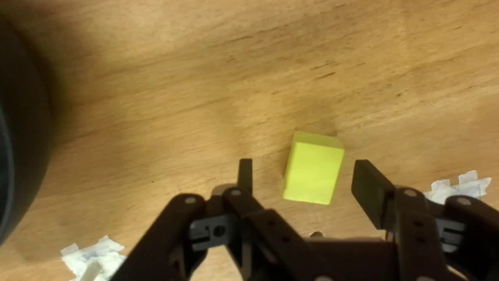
More than 1.8 inches wide: is that true of the yellow block? Yes or no?
Answer:
no
Which object has the greater depth, the yellow block or the black bowl?
Answer:
the yellow block
